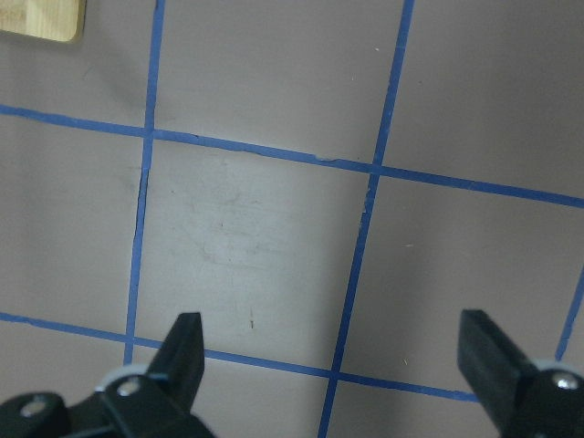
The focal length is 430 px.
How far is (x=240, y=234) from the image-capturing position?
45.8 cm

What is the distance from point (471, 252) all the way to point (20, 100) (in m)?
0.49

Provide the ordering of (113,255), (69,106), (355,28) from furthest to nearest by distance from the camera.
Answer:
(113,255), (69,106), (355,28)

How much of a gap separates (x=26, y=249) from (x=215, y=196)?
8.83 inches

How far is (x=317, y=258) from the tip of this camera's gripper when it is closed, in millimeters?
300

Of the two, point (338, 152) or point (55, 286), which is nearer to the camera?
point (338, 152)

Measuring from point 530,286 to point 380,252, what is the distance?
165 mm

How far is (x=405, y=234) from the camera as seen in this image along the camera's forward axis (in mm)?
449

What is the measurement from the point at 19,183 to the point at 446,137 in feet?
1.48

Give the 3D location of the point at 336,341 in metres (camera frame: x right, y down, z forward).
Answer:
(0.041, 0.139, 0.478)

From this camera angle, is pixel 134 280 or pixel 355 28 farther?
pixel 134 280

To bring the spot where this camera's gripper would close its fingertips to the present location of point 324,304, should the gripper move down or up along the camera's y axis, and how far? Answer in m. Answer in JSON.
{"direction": "down", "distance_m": 0.057}

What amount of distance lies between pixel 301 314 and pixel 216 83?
0.26 m

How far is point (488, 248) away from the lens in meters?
0.45

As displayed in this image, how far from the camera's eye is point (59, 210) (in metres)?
0.46

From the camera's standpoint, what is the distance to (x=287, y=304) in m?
0.47

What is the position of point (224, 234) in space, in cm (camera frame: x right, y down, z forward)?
(-8.0, 1.9, 45.9)

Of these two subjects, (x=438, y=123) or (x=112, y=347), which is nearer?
(x=438, y=123)

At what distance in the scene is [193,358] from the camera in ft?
0.43

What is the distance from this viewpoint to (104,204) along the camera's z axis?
18.04 inches

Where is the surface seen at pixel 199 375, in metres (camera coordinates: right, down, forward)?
(-0.033, 0.052, 0.139)

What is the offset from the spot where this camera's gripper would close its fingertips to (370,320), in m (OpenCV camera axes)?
(0.066, 0.075, 0.311)

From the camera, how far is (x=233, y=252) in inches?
18.19

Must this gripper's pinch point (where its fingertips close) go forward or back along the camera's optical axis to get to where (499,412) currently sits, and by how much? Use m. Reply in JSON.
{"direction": "back", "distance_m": 0.046}

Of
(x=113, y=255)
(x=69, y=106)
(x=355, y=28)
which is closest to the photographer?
(x=355, y=28)

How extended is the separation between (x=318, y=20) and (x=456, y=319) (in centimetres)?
34.2

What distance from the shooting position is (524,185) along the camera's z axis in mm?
433
